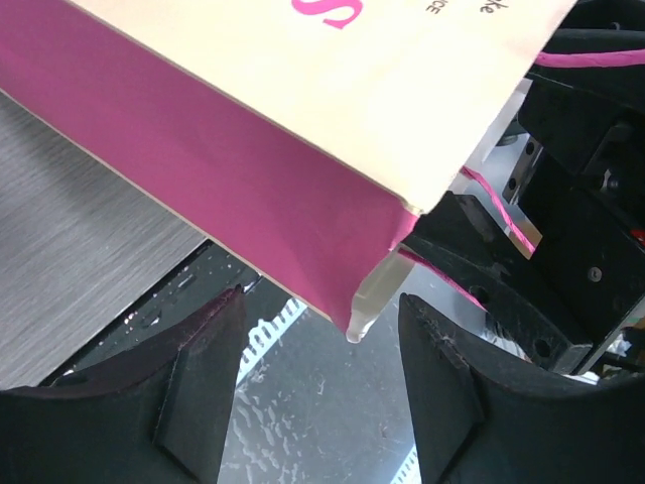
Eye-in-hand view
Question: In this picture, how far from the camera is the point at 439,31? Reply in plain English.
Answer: That's 4.6 inches.

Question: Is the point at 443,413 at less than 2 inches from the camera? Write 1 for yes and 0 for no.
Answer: 0

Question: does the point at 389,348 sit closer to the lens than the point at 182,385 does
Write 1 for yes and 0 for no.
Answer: 0

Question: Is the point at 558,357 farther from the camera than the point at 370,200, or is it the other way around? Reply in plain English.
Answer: That's the point at 558,357.

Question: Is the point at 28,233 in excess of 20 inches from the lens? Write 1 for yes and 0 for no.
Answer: 0

